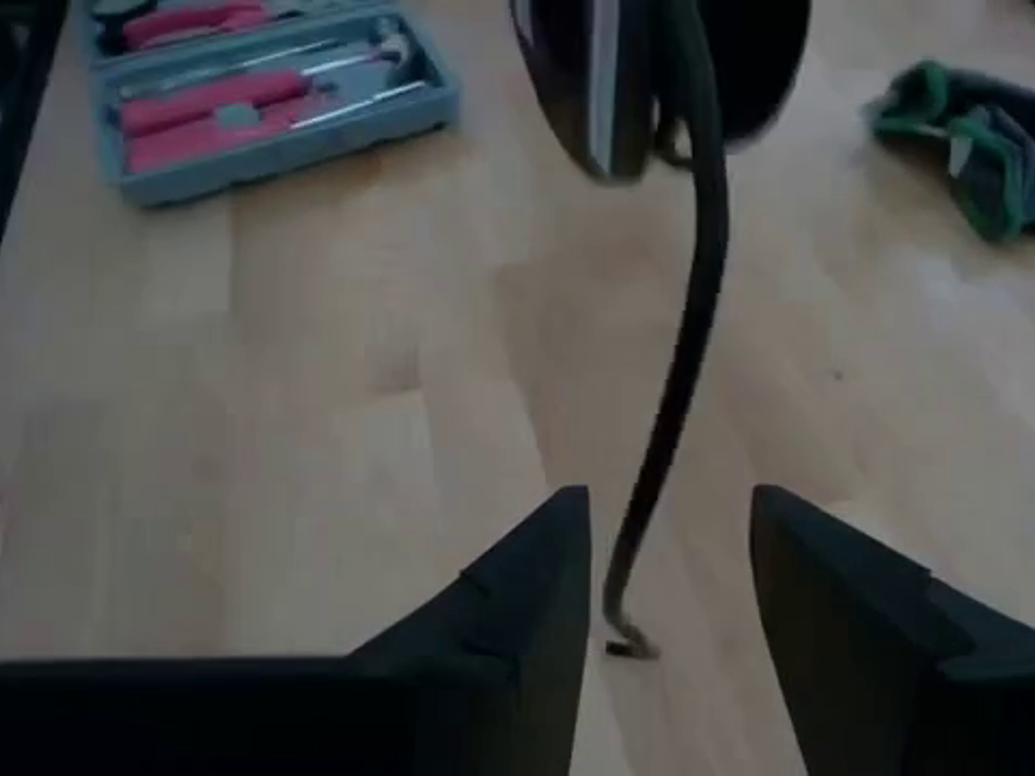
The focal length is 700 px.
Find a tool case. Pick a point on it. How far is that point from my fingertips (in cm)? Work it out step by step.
Where the fingertips would meet: at (680, 512), depth ≈ 10.9 cm
Tool case: at (249, 87), depth ≈ 43.8 cm
Forward = object depth − fingertip depth = 43.8 − 10.9 = 32.9 cm
Right of the fingertips ≈ -24.0 cm
Down from the fingertips ≈ -21.1 cm
Straight-line distance = √(forward² + right² + down²) = √(32.9² + (-24.0)² + (-21.1)²) = 45.9 cm
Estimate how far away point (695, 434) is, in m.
0.32
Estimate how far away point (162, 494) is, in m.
0.29
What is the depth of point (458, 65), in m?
0.49
